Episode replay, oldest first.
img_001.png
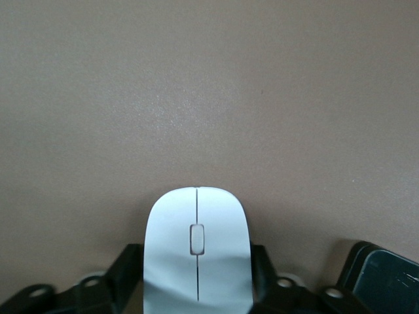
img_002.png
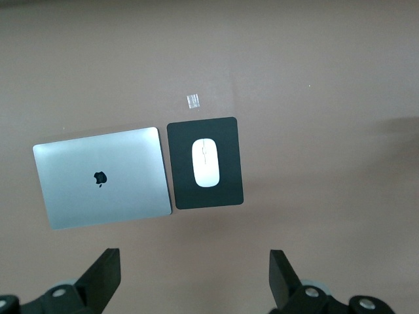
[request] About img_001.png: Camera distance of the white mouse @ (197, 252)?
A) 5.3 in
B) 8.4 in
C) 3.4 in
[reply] A
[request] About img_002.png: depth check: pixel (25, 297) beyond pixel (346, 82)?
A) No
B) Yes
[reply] B
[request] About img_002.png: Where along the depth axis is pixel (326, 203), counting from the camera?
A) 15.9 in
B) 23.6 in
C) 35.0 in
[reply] B
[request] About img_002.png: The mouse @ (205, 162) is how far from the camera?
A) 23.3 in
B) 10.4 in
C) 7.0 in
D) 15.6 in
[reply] A
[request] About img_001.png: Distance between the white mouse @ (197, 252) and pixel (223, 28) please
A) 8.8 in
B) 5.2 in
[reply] B
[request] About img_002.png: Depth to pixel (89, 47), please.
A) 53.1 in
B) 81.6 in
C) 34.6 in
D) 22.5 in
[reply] D
